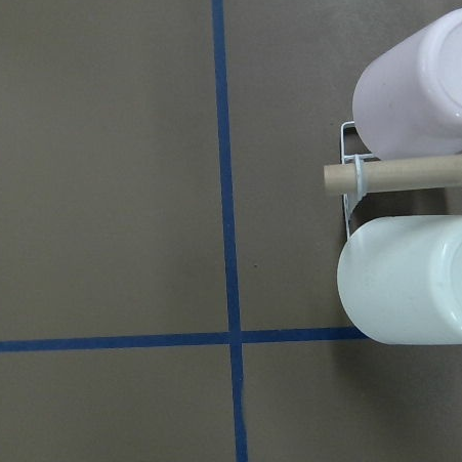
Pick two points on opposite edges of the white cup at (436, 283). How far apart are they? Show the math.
Real size ≈ 6.0 cm
Opposite edges: (435, 217), (437, 344)
Apparent size = √((437 − 435)² + (344 − 217)²) = 127 px
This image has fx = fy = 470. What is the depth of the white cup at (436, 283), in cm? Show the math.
Depth = focal length × real size / apparent size = 470 × 6.0 / 127 = 22.2 cm
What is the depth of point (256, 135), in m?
0.39
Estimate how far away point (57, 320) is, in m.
0.41
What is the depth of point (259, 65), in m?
0.39
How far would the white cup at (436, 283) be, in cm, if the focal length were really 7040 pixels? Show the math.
Depth = focal length × real size / apparent size = 7040 × 6.0 / 127 = 332.6 cm
